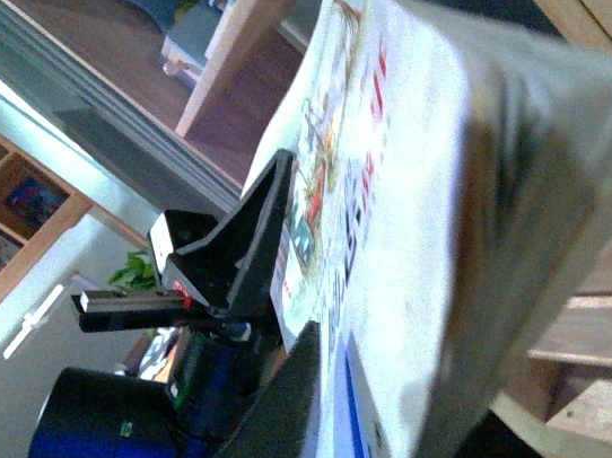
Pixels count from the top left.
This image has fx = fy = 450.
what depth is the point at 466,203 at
Approx. 76 mm
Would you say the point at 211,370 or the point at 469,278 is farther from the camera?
The point at 211,370
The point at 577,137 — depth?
Approx. 76 mm
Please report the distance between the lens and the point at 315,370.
Approx. 79 mm
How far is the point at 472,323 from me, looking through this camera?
Approx. 73 mm
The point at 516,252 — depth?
Approx. 73 mm
